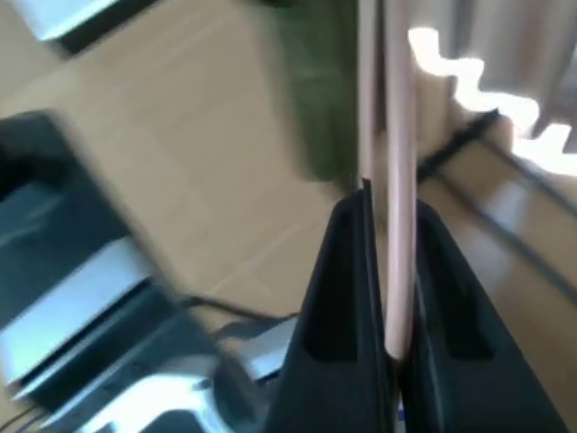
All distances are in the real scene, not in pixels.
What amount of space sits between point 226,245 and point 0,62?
1309 millimetres

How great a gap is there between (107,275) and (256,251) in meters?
0.86

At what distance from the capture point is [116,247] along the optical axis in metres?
0.45

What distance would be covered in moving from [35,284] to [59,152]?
0.14m

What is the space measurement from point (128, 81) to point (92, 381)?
4.856ft

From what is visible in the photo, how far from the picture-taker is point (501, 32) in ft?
3.50

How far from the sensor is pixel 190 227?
4.594ft

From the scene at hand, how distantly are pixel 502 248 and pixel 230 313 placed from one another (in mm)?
685

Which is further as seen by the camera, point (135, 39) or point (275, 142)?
point (135, 39)

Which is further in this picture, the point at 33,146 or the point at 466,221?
the point at 466,221

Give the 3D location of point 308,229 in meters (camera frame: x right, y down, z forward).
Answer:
(0.057, 0.034, 1.277)

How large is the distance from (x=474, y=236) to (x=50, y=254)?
0.95m

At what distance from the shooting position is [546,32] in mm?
942

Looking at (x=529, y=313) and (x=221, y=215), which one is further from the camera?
(x=221, y=215)

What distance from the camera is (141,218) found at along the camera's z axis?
4.811 feet

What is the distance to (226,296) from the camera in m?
1.27

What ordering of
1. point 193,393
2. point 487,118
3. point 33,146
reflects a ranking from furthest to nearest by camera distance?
point 487,118
point 33,146
point 193,393

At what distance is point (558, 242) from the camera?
42.28 inches

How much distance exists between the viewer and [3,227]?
0.49 metres

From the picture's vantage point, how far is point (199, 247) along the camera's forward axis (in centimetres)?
136.4

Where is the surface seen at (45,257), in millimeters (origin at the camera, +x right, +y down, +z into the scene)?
(-215, 38, 465)

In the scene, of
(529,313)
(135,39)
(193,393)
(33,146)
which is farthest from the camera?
(135,39)

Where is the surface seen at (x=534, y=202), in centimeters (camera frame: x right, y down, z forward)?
(60.2, -3.5, 113.4)
